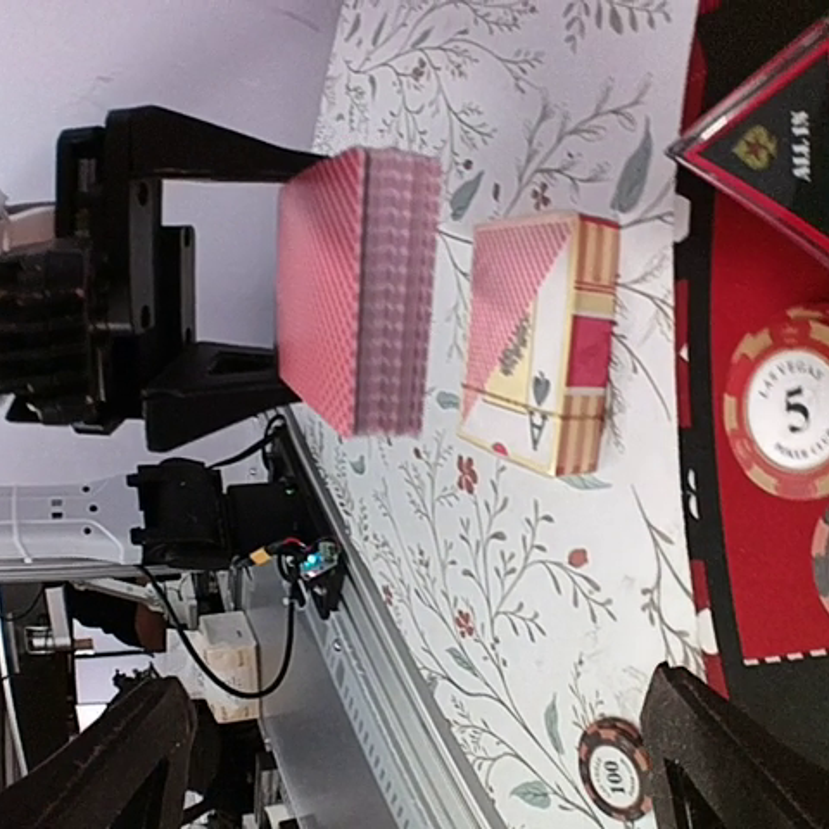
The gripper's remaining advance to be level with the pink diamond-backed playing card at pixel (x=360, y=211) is 5.7 cm.
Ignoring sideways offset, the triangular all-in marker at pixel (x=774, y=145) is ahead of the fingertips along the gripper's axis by 8.0 cm.
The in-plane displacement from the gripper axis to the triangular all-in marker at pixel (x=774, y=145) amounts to 9.7 cm to the right and 9.8 cm up.
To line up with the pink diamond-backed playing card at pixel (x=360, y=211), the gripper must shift left.
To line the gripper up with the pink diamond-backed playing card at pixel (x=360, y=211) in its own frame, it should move 1.1 cm to the left and 7.5 cm up.
